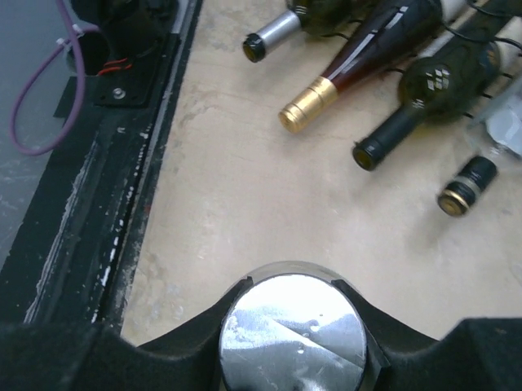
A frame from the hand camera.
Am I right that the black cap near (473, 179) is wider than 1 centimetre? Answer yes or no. yes
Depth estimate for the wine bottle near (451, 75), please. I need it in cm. ~33.3 centimetres
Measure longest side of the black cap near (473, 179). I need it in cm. ~5.8 centimetres
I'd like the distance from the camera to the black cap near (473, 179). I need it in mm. ~295 millimetres
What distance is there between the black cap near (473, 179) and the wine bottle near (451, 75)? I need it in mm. ~108 millimetres
